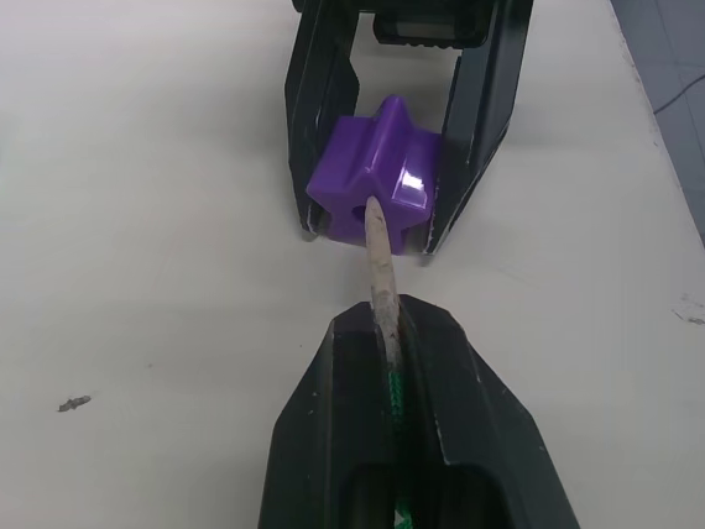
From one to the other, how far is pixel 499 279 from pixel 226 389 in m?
0.075

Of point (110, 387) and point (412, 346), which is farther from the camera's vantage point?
point (110, 387)

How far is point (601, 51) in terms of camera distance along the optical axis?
0.192 meters

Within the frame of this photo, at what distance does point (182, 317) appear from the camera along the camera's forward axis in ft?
0.412

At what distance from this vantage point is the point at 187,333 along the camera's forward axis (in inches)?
4.85

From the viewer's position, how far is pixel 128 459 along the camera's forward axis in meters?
0.106

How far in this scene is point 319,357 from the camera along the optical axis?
0.253ft

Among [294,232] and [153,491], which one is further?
[294,232]

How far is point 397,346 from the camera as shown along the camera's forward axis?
0.265 ft

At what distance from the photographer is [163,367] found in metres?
0.118

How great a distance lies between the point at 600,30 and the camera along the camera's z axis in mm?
201

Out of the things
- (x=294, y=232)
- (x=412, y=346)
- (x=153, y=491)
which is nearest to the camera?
(x=412, y=346)

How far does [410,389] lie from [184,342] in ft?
0.235

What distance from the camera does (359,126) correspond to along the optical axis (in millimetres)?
130

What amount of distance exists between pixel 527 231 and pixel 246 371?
0.086 m

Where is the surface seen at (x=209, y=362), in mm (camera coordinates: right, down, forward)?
(-35, 24, 118)

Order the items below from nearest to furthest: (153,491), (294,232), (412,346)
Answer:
(412,346) → (153,491) → (294,232)

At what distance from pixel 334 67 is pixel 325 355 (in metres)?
0.096

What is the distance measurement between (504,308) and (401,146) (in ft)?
0.161

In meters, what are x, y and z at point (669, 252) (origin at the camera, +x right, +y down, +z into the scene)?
(0.089, -0.003, 0.137)

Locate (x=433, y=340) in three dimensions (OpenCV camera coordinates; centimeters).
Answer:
(1.2, 1.1, 7.4)

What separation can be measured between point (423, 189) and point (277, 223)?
45mm
